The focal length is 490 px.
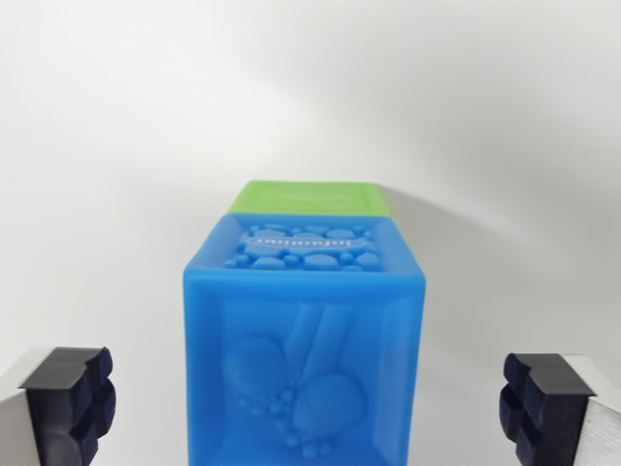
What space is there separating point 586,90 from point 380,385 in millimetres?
150

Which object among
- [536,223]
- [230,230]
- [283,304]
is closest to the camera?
[283,304]

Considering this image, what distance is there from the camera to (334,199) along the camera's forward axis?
17.6 cm

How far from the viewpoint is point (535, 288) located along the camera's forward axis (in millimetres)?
217

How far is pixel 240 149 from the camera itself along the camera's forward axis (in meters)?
0.200

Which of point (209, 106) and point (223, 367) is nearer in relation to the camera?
point (223, 367)

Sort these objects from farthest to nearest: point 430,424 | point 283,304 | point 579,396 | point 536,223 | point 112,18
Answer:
point 430,424 → point 536,223 → point 112,18 → point 283,304 → point 579,396

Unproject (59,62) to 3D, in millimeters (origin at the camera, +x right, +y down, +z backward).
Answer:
(-99, -66, -190)

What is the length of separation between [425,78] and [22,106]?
6.24 inches

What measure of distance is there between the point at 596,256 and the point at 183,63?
0.618 ft

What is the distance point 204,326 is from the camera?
109 millimetres

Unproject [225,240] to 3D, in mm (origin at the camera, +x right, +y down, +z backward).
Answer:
(-24, 2, -130)

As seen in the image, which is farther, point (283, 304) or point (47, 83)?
point (47, 83)

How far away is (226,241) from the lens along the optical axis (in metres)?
0.130

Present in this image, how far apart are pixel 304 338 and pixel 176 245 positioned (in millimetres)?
117

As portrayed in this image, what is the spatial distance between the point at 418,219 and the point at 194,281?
125mm

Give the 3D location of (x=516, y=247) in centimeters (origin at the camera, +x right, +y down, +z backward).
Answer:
(8.5, 0.5, -21.2)

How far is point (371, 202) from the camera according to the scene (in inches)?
6.86

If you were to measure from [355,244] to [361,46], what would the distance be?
3.72 inches

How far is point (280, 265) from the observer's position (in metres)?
0.114

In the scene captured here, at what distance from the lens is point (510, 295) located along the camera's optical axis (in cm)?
21.8

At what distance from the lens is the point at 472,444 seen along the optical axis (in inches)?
9.50
